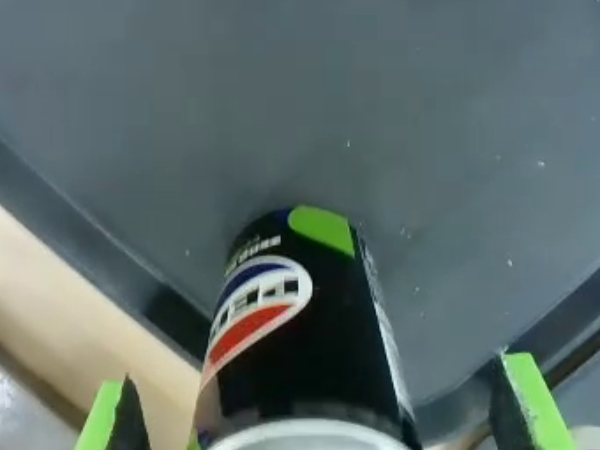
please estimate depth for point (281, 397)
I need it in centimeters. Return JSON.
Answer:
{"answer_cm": 10.8}
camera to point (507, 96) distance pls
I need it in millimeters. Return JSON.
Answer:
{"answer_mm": 203}
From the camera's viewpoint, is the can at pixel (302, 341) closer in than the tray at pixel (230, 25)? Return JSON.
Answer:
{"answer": true}
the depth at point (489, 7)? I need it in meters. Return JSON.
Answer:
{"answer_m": 0.191}
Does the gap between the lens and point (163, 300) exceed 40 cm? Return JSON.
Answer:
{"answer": false}
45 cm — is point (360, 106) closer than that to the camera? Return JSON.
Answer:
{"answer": true}
